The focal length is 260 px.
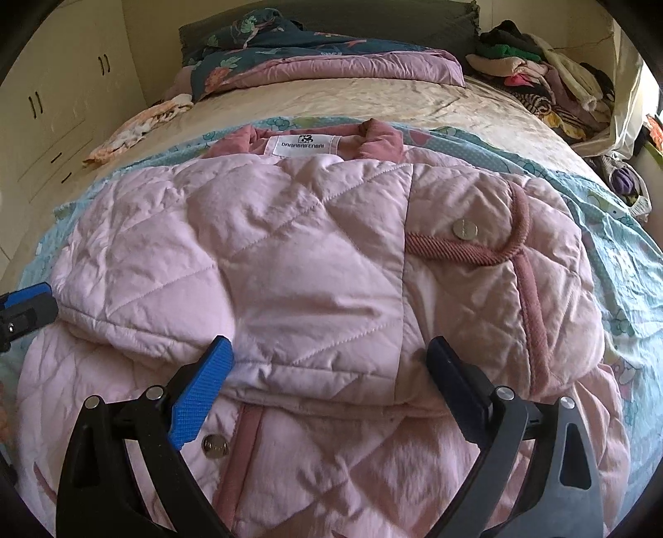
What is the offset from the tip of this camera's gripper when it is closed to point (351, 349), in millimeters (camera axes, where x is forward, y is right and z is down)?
(-30, 8, -5)

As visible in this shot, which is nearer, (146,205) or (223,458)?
(223,458)

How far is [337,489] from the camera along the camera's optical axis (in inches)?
3.16

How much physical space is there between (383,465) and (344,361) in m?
0.054

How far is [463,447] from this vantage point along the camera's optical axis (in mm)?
84

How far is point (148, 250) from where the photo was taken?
0.116 meters

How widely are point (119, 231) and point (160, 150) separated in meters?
0.460

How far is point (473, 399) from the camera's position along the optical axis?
0.065 m

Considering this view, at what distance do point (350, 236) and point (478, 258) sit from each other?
0.213 ft

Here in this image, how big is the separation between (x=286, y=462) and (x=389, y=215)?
13.2 centimetres

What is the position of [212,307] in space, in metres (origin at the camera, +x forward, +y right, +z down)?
(0.111, -0.056, 0.017)

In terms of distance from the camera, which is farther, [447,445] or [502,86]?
[502,86]

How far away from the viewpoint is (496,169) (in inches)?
10.33

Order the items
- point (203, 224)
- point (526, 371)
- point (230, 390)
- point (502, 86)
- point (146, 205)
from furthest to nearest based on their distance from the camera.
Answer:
point (502, 86), point (146, 205), point (203, 224), point (230, 390), point (526, 371)

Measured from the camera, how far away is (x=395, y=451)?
0.090m

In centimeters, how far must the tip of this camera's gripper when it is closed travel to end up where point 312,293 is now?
3.5

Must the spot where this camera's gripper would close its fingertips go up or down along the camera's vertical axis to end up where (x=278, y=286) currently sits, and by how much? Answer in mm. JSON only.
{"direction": "up", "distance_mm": 30}

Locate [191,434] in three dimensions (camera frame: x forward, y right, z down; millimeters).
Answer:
(62, -46, 54)

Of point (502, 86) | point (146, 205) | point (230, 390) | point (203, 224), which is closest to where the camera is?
point (230, 390)

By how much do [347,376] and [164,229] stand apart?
126 millimetres

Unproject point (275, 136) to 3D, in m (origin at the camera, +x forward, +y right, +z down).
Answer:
(0.301, -0.072, -0.181)

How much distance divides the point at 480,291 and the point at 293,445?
4.34 inches

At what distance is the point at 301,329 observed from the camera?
105 mm

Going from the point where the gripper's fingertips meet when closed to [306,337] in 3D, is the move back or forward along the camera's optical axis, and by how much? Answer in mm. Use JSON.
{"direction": "back", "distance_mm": 26}

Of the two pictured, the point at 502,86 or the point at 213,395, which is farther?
the point at 502,86

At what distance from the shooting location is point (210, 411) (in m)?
0.106

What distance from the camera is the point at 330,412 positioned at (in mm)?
104
